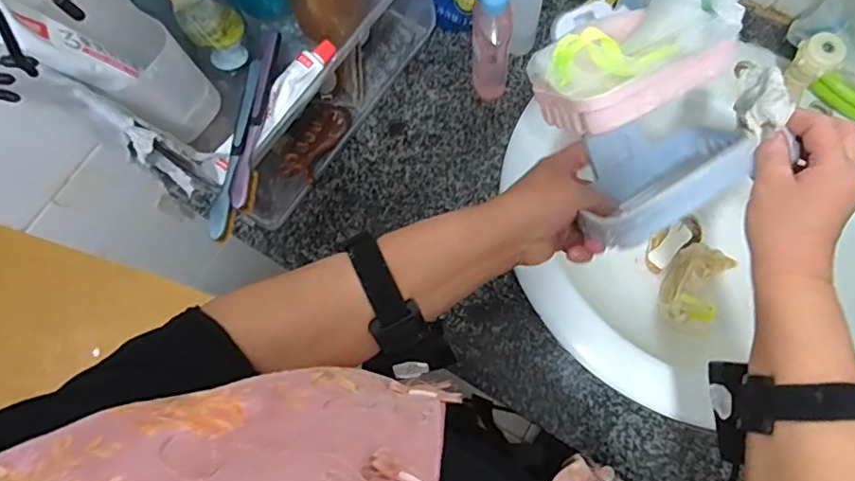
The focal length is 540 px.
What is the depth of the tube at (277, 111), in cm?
49.5
